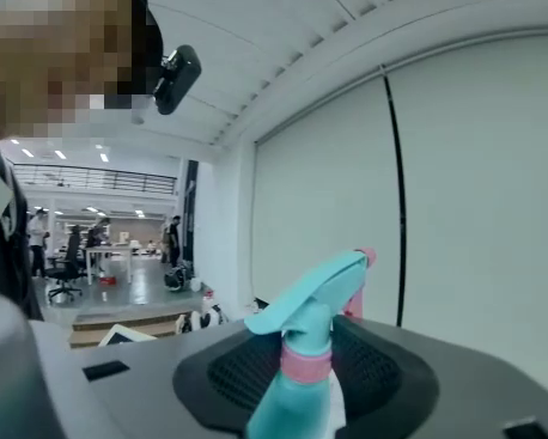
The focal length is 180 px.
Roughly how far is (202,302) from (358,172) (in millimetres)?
2932

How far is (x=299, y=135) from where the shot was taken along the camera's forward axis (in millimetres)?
1756

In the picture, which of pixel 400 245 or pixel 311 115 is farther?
pixel 311 115

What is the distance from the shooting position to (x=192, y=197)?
21.505 ft

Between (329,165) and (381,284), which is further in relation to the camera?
(329,165)

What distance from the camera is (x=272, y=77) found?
1667 mm

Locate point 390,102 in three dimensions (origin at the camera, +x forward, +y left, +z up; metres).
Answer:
(0.997, -0.792, 0.858)

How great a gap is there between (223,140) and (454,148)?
291.1cm

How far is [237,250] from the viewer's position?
2.29 meters

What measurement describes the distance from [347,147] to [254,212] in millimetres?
1443

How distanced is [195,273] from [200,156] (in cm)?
267.1

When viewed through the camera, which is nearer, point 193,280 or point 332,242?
point 332,242

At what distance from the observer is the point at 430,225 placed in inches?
30.94

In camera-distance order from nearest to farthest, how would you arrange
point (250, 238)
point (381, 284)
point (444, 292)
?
point (444, 292) < point (381, 284) < point (250, 238)

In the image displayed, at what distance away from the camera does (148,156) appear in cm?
660.3

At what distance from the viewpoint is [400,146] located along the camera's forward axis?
0.95m

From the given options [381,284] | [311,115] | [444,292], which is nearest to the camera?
[444,292]

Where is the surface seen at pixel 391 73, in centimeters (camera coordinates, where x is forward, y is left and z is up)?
(97.0, -82.6, 112.4)

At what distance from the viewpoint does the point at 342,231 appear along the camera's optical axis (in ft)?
4.18

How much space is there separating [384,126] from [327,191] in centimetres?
66.3

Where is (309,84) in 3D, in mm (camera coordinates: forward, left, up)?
(1406, -275, 1225)

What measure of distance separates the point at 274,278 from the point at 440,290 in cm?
155.5

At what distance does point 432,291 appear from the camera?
0.73 meters
